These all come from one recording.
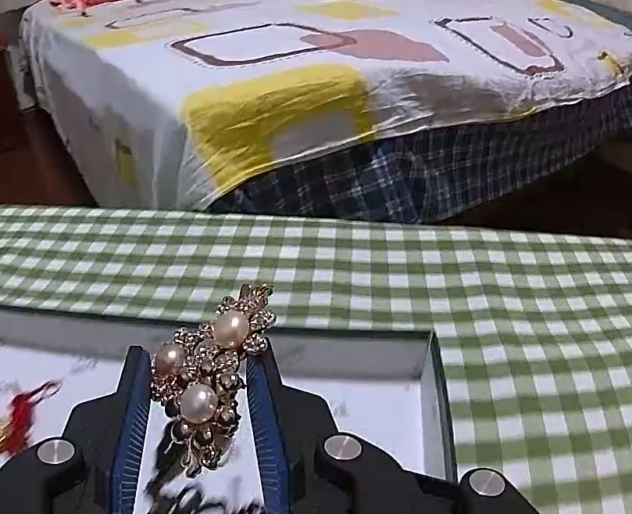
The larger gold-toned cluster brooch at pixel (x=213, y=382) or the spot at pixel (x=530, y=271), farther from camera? the spot at pixel (x=530, y=271)
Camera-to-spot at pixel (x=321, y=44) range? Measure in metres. 0.608 m
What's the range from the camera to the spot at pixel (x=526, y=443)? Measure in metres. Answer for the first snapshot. 0.224 m
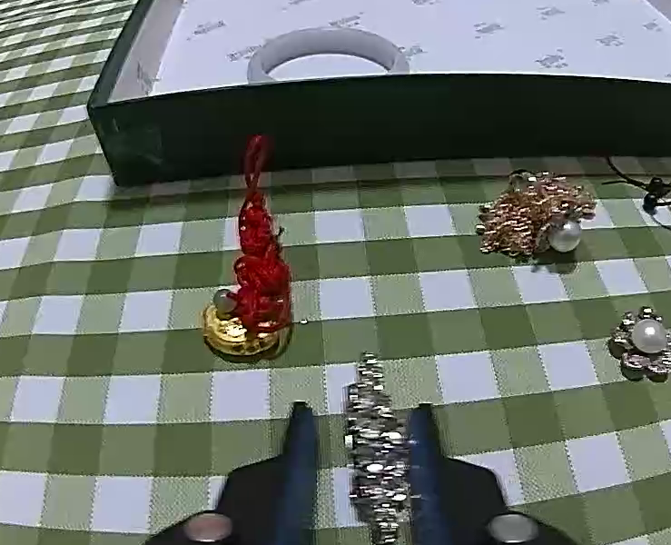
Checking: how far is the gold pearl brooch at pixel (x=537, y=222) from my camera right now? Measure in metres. 0.160 m
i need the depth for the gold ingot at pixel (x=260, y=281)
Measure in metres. 0.147 m
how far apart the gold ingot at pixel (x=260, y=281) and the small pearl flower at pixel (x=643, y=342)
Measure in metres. 0.106 m
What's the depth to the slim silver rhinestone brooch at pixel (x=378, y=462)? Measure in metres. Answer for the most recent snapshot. 0.121 m
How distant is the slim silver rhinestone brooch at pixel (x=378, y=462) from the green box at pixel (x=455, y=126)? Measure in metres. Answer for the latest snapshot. 0.116 m
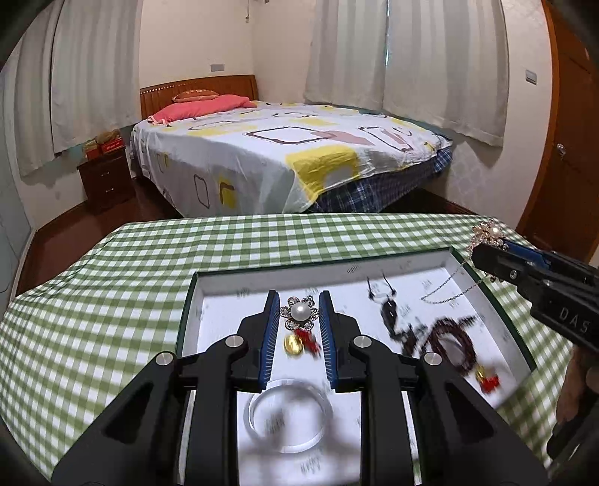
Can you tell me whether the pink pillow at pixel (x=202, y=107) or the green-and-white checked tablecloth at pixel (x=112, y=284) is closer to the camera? the green-and-white checked tablecloth
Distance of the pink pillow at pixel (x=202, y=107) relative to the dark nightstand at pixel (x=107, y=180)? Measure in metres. 0.990 m
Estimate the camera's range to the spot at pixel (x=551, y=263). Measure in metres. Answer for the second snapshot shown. 0.163 m
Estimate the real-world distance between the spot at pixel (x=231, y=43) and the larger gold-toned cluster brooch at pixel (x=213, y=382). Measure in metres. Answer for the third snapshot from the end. 0.618 m
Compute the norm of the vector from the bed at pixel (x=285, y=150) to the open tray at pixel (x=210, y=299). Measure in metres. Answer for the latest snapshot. 0.362 m
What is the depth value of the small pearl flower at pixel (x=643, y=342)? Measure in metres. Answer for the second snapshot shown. 0.136 m
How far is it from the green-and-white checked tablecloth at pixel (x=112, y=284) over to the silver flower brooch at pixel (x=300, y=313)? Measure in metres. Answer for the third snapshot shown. 0.294 m
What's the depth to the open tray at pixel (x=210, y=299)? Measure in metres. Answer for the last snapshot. 0.239 m
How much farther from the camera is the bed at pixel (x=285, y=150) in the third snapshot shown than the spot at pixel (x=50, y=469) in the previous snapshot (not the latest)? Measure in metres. 0.355 m
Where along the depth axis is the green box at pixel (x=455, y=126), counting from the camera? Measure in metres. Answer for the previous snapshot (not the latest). 0.184 m
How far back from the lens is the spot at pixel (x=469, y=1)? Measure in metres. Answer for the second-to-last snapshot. 0.298 m
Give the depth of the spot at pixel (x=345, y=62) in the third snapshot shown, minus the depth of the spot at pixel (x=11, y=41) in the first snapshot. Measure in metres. -0.375 m
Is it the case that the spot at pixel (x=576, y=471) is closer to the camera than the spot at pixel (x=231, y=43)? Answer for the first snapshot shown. yes
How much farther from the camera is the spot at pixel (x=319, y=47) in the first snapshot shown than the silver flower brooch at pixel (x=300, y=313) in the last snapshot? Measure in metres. 0.472 m
